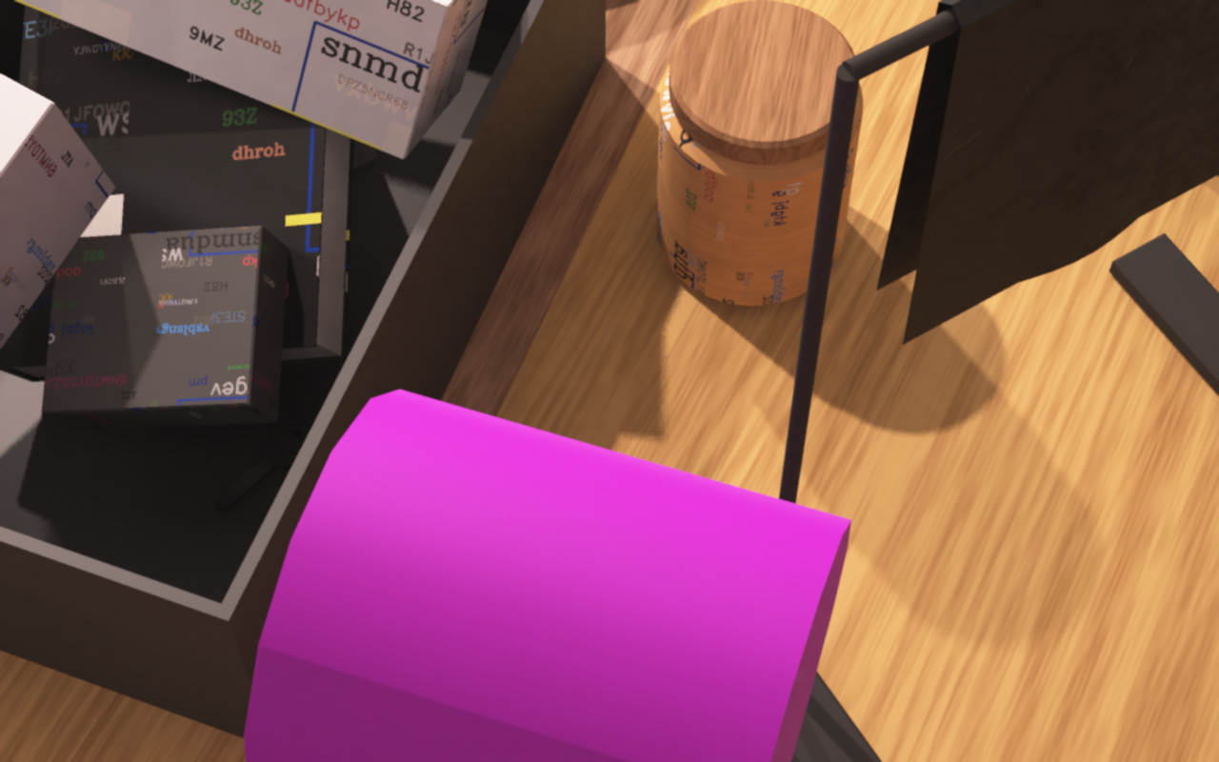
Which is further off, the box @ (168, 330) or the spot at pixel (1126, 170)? The box @ (168, 330)
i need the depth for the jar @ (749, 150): 893 millimeters
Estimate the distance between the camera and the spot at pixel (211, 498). 936 millimeters
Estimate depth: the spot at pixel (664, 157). 939 millimeters
